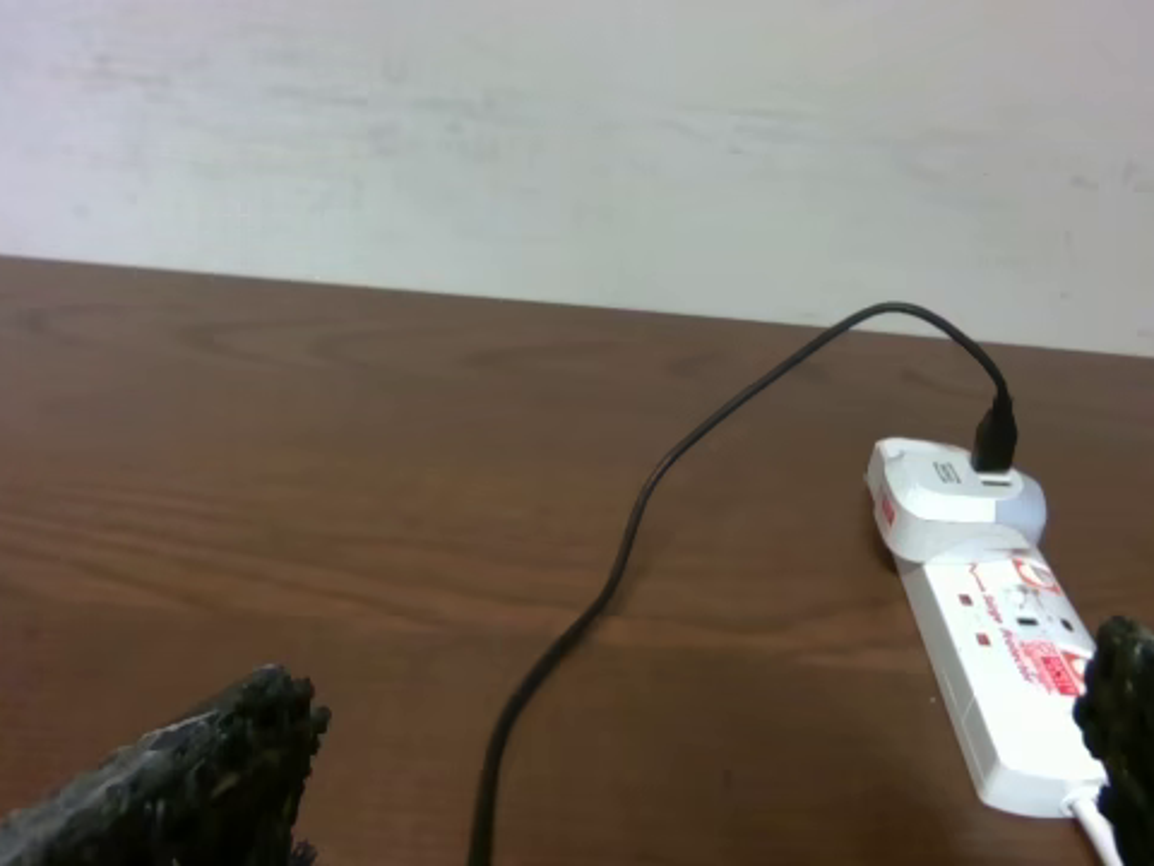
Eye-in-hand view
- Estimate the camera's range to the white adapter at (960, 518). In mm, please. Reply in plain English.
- In this image, the depth of the white adapter at (960, 518) is roughly 333 mm.
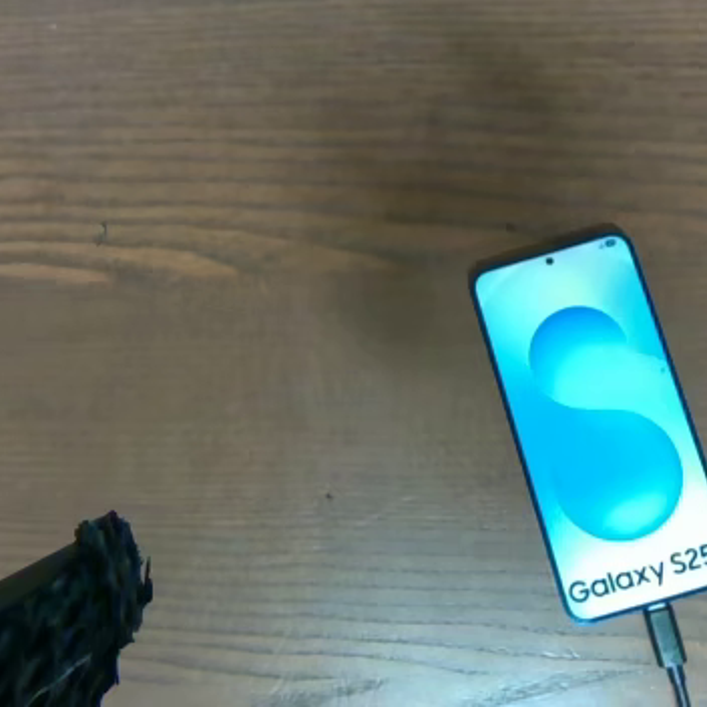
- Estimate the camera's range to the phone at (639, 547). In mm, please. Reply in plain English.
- In this image, the depth of the phone at (639, 547) is roughly 273 mm.
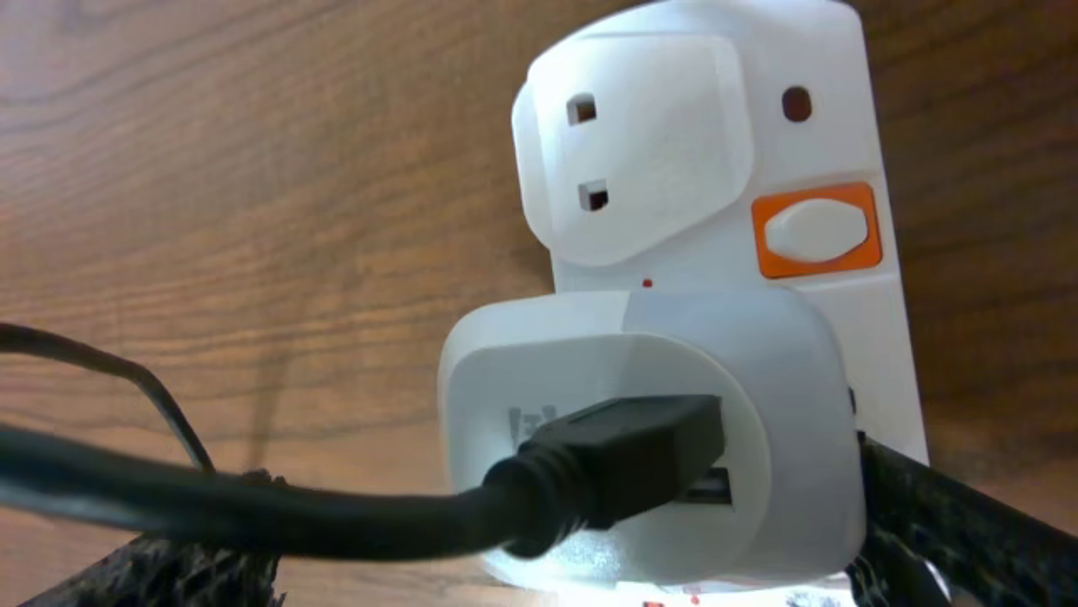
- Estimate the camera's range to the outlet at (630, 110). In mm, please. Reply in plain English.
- In this image, the depth of the outlet at (630, 110) is roughly 110 mm.
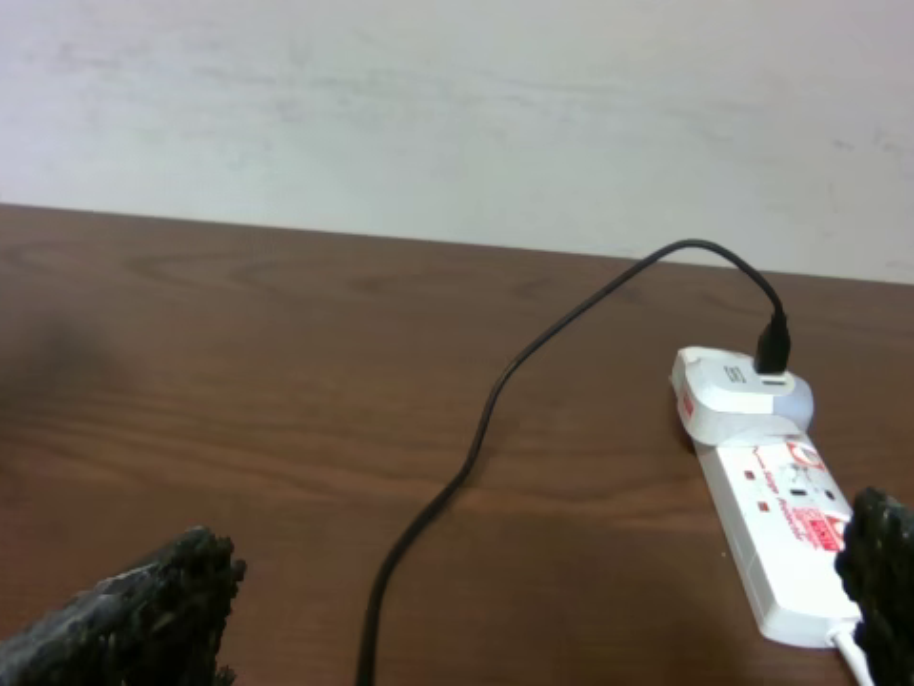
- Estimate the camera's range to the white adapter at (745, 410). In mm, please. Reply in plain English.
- In this image, the depth of the white adapter at (745, 410) is roughly 333 mm.
